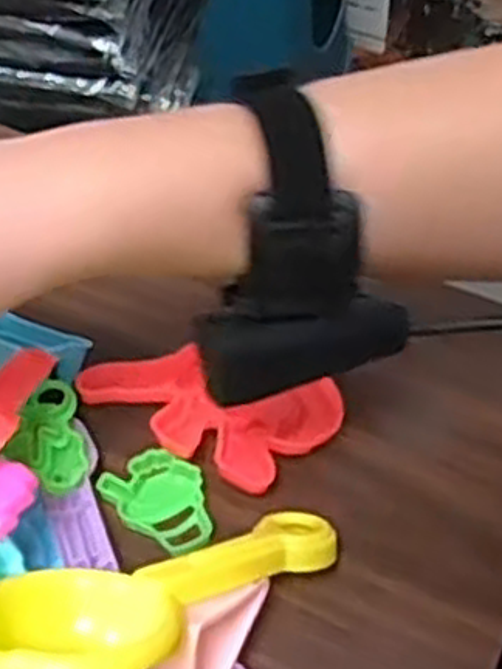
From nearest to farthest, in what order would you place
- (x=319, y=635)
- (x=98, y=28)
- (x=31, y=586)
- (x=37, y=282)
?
(x=37, y=282)
(x=31, y=586)
(x=319, y=635)
(x=98, y=28)

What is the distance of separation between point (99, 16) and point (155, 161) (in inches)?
24.65

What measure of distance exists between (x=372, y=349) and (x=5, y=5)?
669 millimetres

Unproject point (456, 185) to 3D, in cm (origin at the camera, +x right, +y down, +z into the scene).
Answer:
(6.3, -4.6, 31.4)

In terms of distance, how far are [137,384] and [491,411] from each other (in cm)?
15.3

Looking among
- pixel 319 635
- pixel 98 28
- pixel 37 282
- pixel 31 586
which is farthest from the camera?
pixel 98 28

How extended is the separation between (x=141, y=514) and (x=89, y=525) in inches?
0.95

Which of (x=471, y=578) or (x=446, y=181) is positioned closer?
(x=446, y=181)

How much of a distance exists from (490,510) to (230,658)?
5.05 inches

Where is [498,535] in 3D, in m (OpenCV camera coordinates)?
(0.097, 0.079, 0.416)

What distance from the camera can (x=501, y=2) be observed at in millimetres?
1347

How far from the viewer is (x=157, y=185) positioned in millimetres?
291

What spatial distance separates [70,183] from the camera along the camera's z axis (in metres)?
0.288

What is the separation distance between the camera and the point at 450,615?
1.287 ft

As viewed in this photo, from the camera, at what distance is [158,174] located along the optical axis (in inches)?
11.45

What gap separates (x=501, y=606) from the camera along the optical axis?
39.8 centimetres

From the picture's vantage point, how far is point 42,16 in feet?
2.920

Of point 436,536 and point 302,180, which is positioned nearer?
point 302,180

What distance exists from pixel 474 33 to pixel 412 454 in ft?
3.633

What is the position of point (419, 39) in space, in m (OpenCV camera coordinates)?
(0.240, -0.422, 1.436)

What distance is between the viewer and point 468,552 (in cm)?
41.0

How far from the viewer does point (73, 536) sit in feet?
1.317

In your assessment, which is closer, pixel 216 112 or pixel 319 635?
pixel 216 112
